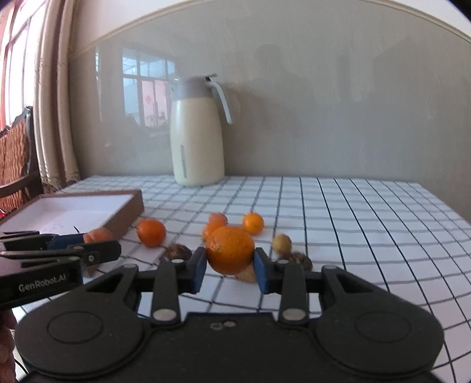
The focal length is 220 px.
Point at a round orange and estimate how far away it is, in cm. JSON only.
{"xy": [229, 246], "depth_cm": 13.7}
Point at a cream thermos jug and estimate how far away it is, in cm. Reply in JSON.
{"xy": [195, 124], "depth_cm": 49.2}
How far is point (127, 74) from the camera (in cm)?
60.0
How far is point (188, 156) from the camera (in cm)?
51.2
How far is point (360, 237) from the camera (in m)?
0.287
